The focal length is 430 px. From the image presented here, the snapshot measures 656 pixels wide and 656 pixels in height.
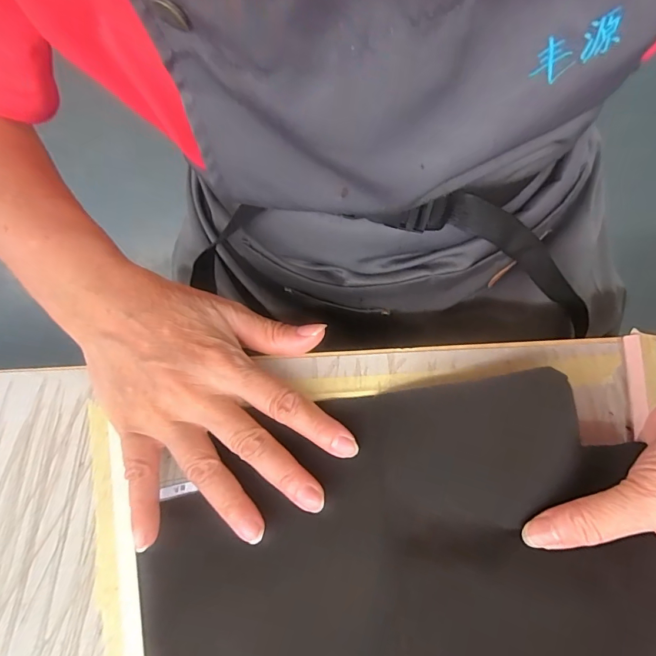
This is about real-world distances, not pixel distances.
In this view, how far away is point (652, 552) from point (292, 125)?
0.845 ft

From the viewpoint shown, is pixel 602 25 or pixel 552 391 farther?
pixel 552 391

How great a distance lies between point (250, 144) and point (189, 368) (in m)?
0.123

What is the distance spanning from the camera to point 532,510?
211mm

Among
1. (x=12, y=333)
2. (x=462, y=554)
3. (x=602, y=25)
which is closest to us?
(x=602, y=25)

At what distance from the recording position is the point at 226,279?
16.00 inches

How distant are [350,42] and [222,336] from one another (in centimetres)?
15.4

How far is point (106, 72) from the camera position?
0.799ft

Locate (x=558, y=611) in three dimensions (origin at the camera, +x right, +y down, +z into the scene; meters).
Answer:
(0.109, 0.134, 0.183)

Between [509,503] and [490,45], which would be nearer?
[490,45]

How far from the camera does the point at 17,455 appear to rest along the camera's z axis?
0.260m

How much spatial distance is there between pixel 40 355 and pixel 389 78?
153.5 cm

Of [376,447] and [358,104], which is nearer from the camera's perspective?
[358,104]

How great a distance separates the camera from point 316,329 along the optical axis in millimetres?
261

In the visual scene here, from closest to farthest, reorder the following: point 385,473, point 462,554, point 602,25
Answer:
point 602,25 → point 462,554 → point 385,473

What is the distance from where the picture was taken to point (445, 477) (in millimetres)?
233

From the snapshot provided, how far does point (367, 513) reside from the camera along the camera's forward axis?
235 millimetres

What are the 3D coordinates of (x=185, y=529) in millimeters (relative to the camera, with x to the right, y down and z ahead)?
(-80, 115, 238)

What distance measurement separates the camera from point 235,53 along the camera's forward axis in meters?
0.184

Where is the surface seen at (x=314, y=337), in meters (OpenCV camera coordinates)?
(-0.008, 0.007, 0.261)

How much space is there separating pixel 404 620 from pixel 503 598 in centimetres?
5.2

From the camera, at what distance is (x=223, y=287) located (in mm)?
407

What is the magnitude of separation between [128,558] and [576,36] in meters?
0.334
